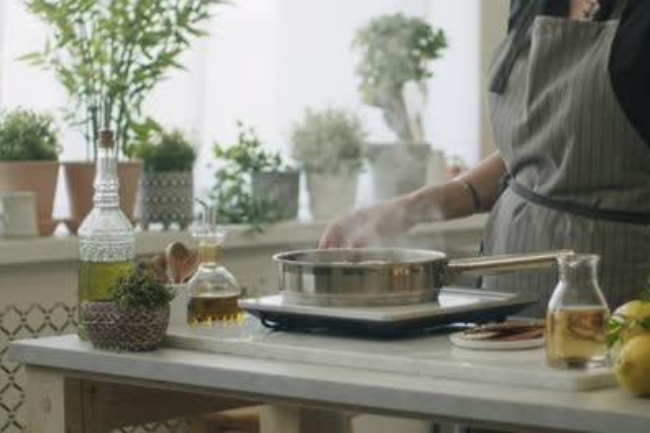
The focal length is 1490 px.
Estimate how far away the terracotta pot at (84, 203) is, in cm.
332.0
